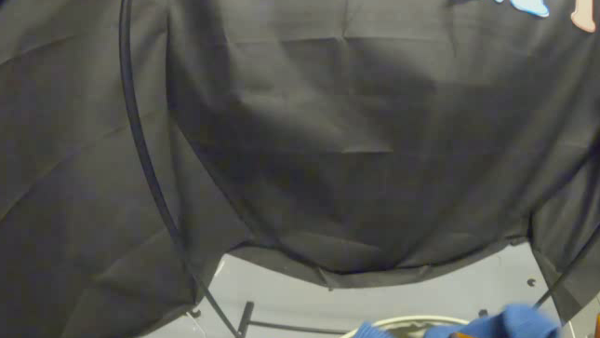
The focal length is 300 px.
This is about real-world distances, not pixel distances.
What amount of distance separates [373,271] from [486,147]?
0.553 metres

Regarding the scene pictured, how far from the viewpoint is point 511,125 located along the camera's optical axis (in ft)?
1.848

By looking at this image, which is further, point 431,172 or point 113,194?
point 431,172

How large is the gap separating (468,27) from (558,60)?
25.3 centimetres

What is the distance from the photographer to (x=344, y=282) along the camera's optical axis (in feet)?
2.715

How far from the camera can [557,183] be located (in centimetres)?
60.3

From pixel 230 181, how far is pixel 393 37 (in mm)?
573

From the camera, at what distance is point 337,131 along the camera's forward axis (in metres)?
0.669

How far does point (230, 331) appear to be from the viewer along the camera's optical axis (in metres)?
0.741

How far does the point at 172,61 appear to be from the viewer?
25.09 inches

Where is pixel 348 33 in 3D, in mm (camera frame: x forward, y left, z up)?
(541, -83, 312)

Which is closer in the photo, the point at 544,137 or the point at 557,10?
the point at 557,10

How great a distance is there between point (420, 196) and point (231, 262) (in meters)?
0.665

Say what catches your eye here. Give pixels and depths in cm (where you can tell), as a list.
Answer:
- rail (140, 136)
- floor (289, 304): 82.7 cm

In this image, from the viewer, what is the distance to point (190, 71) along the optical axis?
63.9cm

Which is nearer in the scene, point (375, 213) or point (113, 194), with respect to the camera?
point (113, 194)

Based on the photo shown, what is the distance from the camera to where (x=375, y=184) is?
2.384ft

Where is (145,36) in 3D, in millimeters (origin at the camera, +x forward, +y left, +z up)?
(560, 377, 349)
